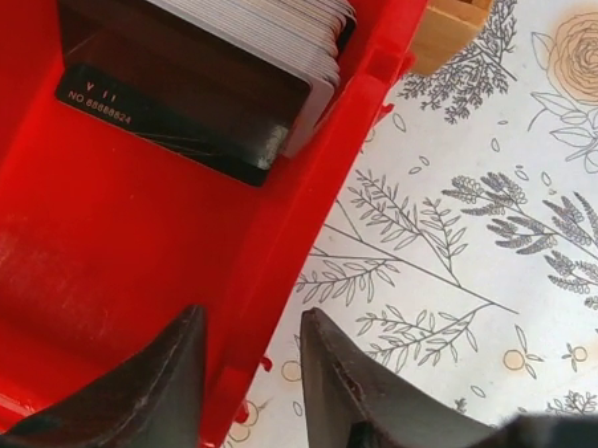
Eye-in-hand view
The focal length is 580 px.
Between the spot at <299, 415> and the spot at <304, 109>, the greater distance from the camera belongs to the spot at <299, 415>.
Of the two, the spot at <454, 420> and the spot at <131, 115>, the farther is the spot at <131, 115>.
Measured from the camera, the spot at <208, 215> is 21.6 cm away.
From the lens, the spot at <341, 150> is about 14.6 cm away.
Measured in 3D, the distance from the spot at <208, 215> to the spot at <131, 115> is 4.6 cm.
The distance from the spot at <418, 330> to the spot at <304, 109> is 10.2 cm.
